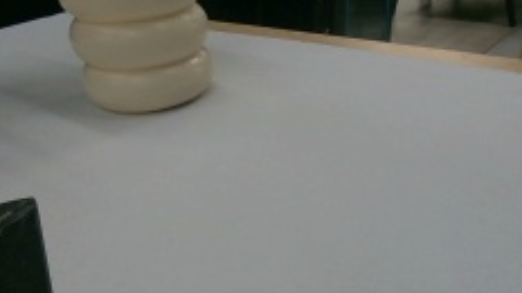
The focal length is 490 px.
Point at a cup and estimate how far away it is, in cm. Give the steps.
Pixel: (138, 43)
Edges: (70, 32), (205, 32)
Span in pixels = 205 - 70 = 135 px
True span ≈ 9.5 cm
Depth = focal length * true span / span in pixels = 490 * 9.5 / 135 = 34.5 cm
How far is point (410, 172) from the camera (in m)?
0.270
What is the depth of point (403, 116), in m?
0.332
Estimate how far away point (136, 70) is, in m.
0.347
